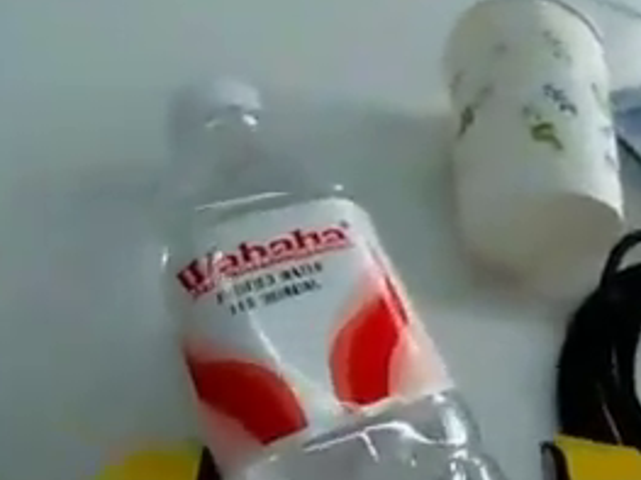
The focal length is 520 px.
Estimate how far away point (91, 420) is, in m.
0.124
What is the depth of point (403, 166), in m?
0.203
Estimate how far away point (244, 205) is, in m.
0.113
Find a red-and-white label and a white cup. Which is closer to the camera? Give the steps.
Red-and-white label: pixel (301, 332), depth: about 9.6 cm
White cup: pixel (539, 186), depth: about 14.1 cm
Depths: 9.6 < 14.1
Answer: red-and-white label
